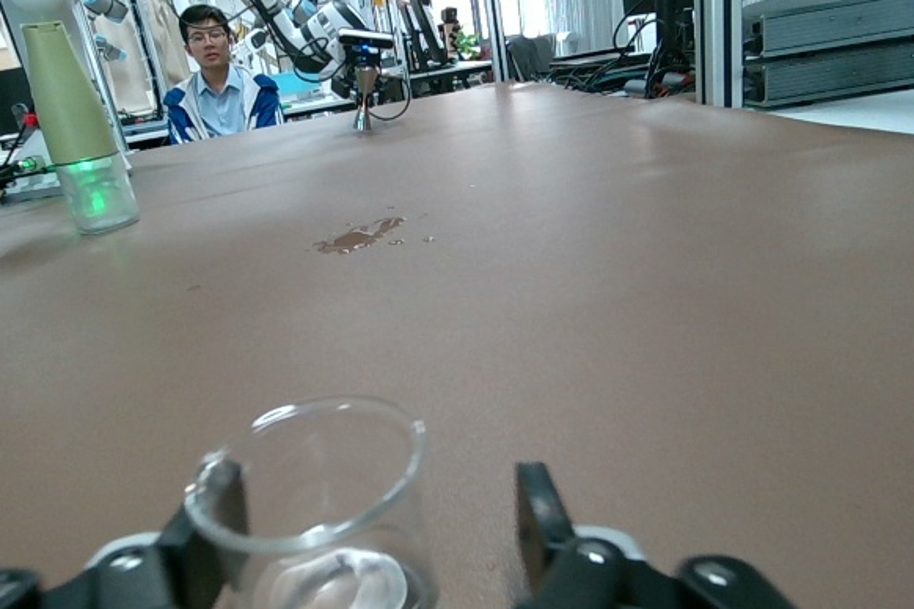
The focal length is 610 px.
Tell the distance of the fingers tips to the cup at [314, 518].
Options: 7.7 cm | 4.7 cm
4.7 cm
